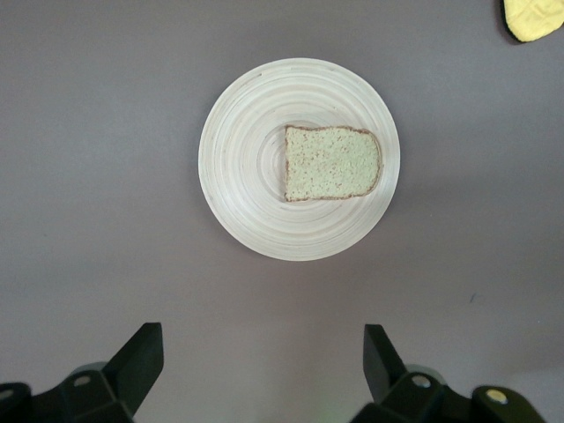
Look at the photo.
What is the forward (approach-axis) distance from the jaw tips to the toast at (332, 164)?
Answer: Looks like 36.6cm.
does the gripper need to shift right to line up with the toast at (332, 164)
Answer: yes
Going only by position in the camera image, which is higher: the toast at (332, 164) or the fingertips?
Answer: In the camera image, the toast at (332, 164) appears higher than the fingertips.
